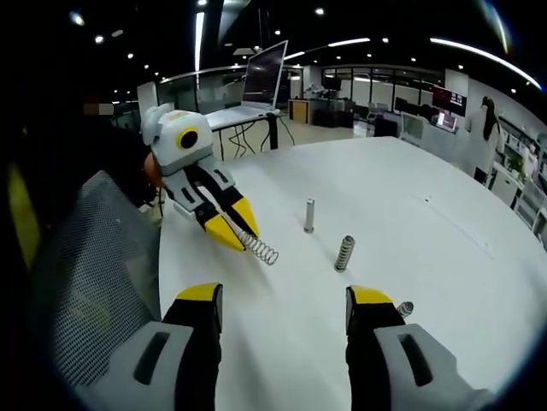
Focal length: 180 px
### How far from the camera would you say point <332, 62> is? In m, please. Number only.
4.717

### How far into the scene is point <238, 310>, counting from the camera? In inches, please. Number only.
7.4

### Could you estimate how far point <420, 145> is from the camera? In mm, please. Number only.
863

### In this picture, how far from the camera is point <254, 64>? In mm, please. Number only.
564

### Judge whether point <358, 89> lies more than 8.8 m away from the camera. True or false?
false

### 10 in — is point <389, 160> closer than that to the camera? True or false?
false

